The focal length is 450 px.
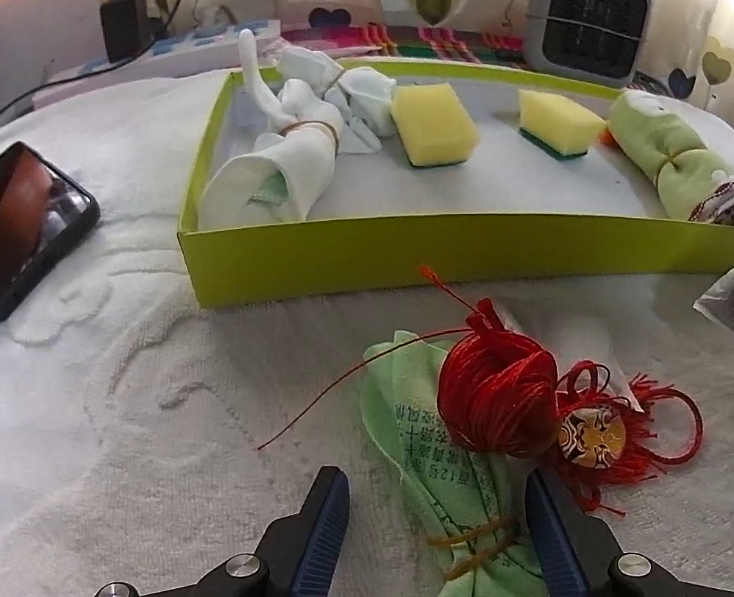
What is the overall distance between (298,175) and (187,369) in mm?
76

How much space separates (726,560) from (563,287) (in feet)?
0.40

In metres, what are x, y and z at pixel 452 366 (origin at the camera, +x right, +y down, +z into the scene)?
(0.020, 0.016, 0.104)

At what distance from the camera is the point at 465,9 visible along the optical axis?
0.44 m

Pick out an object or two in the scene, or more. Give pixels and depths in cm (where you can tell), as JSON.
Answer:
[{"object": "light green bundled cloth", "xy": [465, 509], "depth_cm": 10.2}, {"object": "white rolled cloth", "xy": [282, 171], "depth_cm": 14.8}, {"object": "white crumpled cloth", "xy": [726, 295], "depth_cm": 13.1}, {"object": "lime-green tray", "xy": [436, 255], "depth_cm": 15.4}, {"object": "grey heater", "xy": [590, 20], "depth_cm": 32.5}, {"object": "black phone", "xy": [20, 226]}]

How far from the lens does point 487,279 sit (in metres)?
0.17

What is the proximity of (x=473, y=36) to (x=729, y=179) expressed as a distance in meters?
0.39

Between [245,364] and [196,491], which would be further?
[245,364]

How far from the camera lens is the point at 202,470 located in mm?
122

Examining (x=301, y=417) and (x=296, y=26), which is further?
(x=296, y=26)

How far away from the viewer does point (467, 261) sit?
6.23 inches

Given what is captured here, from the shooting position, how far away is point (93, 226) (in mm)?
191

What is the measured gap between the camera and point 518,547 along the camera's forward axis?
0.315 feet

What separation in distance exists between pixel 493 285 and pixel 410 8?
43.7cm

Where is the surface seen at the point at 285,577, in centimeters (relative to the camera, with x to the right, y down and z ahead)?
(-1.7, 5.0, 7.1)

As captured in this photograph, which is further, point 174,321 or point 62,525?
point 174,321

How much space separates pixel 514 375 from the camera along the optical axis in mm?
94

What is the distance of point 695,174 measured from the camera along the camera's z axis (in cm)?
17.9
